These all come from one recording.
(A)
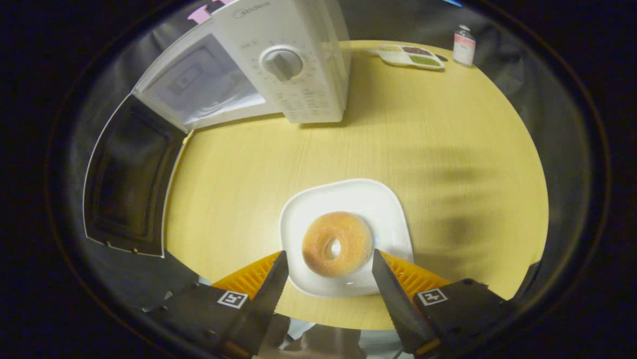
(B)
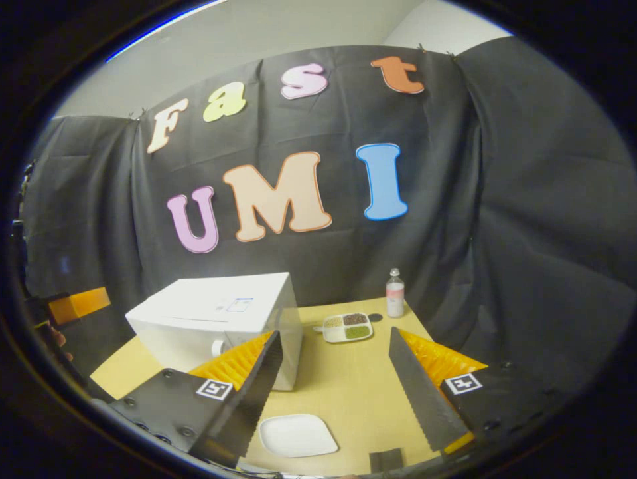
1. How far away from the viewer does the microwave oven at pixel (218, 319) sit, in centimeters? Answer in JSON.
{"value_cm": 36.9}
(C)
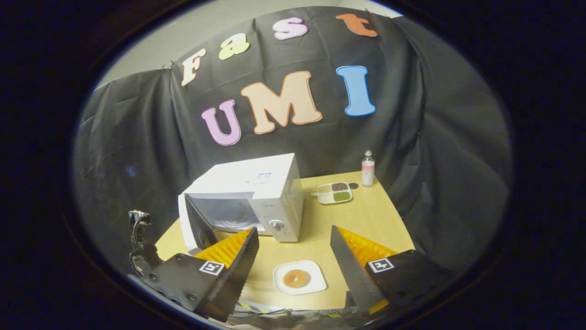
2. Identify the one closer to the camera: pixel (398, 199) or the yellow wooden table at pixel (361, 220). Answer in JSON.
{"value": "yellow wooden table at pixel (361, 220)"}
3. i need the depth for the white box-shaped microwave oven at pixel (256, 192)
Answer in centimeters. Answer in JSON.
{"value_cm": 38.2}
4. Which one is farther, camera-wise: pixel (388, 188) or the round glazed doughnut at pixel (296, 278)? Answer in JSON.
{"value": "pixel (388, 188)"}
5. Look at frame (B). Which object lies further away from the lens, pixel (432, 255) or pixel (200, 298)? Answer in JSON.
{"value": "pixel (432, 255)"}
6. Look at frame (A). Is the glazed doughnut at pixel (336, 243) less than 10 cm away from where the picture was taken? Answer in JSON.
{"value": false}
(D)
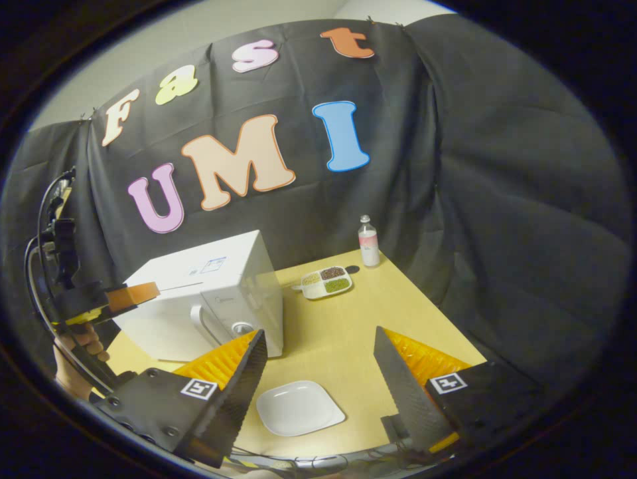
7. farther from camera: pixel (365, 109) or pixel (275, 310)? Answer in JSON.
{"value": "pixel (365, 109)"}
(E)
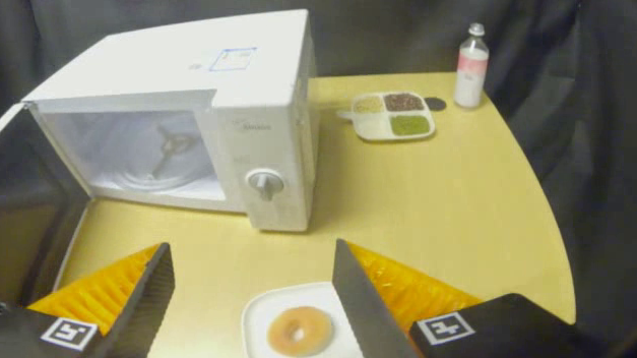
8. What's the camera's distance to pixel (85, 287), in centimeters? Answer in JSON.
{"value_cm": 9.2}
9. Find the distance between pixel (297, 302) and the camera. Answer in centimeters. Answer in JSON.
{"value_cm": 38.3}
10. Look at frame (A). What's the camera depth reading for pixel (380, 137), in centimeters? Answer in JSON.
{"value_cm": 22.0}
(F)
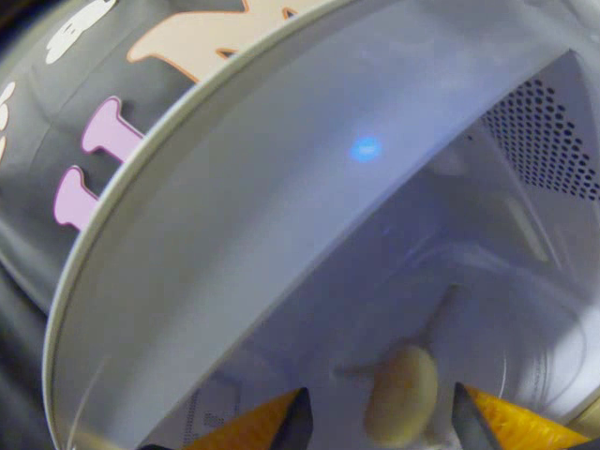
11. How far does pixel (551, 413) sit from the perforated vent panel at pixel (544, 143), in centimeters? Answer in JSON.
{"value_cm": 16.5}
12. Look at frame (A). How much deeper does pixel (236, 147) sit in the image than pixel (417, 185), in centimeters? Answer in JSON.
{"value_cm": 11.7}
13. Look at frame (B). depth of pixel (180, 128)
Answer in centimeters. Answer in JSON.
{"value_cm": 71.5}
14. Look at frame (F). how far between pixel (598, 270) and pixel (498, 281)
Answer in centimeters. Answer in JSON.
{"value_cm": 10.5}
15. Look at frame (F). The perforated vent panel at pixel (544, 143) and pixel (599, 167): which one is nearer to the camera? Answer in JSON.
{"value": "pixel (599, 167)"}
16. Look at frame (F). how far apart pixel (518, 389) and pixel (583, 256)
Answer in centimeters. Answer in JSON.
{"value_cm": 10.4}
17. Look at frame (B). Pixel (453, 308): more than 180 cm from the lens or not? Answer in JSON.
{"value": false}
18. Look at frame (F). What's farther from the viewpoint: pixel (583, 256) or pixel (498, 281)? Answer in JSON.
{"value": "pixel (498, 281)"}
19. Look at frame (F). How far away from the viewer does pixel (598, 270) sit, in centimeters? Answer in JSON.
{"value_cm": 9.5}
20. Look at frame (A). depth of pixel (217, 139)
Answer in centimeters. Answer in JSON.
{"value_cm": 33.1}
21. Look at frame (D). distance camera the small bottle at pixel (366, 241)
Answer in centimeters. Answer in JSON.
{"value_cm": 67.7}
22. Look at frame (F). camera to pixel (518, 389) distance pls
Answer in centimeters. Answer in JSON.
{"value_cm": 12.0}
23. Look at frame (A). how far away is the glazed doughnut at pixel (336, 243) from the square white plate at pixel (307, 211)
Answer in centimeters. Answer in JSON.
{"value_cm": 5.9}
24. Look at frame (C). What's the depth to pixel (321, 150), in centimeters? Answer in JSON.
{"value_cm": 77.1}
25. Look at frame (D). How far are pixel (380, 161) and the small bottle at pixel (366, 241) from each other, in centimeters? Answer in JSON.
{"value_cm": 36.5}
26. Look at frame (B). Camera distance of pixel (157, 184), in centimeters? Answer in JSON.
{"value_cm": 77.7}
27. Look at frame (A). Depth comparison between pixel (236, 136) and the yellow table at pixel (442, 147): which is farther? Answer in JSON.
{"value": "pixel (236, 136)"}
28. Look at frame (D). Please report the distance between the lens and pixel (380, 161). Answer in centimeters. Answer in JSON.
{"value_cm": 73.7}
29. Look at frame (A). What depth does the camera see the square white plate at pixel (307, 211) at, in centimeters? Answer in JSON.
{"value_cm": 20.4}
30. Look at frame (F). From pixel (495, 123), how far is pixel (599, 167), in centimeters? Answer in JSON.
{"value_cm": 5.0}
